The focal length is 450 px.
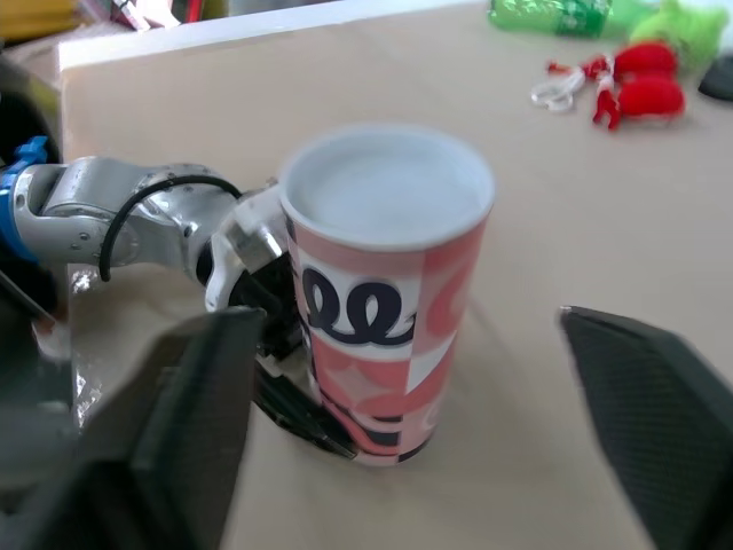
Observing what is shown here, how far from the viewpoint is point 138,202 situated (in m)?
0.252

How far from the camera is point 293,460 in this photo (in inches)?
8.99

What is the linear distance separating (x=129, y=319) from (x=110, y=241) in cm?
7.2

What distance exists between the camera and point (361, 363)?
6.39 inches

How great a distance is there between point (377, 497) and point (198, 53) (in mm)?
623

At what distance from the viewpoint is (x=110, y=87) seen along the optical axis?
0.538 meters

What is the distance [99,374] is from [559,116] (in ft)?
1.577

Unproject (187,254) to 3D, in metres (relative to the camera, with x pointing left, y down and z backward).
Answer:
(0.106, -0.013, -0.262)

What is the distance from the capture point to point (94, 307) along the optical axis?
0.312 metres

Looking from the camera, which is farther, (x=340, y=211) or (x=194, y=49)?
(x=194, y=49)

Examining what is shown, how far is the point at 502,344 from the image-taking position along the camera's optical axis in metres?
0.272

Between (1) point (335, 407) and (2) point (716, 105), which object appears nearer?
(1) point (335, 407)

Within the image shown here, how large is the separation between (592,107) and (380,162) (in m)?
0.438

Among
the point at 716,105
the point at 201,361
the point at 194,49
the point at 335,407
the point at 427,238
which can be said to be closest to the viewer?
the point at 201,361

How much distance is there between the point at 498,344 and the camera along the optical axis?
0.273 meters

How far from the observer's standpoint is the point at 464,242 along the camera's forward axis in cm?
13.3

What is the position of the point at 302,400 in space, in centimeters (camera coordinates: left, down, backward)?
(3.1, 5.8, -21.1)

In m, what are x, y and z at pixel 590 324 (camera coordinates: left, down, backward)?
(-0.046, 0.010, -0.092)

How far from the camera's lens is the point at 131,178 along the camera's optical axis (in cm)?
27.1

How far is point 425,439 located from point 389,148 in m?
0.142

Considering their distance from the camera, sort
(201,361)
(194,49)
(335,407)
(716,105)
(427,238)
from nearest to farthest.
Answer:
(201,361) → (427,238) → (335,407) → (716,105) → (194,49)

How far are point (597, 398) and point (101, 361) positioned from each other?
0.292m

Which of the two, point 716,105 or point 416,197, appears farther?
point 716,105
